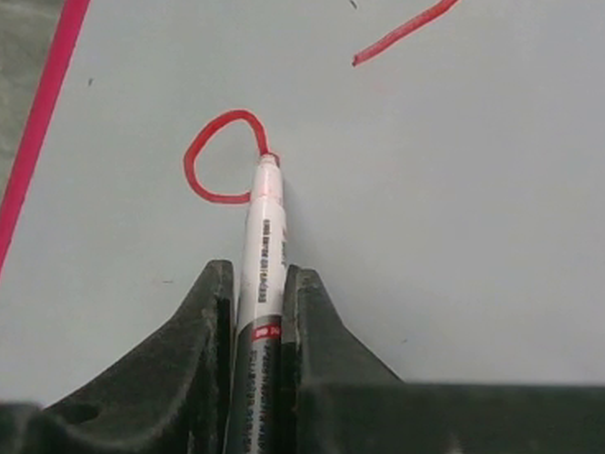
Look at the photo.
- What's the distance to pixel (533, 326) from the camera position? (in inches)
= 9.2
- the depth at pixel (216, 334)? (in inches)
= 4.5
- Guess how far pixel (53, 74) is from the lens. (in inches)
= 7.4
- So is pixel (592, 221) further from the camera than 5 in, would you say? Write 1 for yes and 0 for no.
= 1
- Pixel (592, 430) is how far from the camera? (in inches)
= 1.3
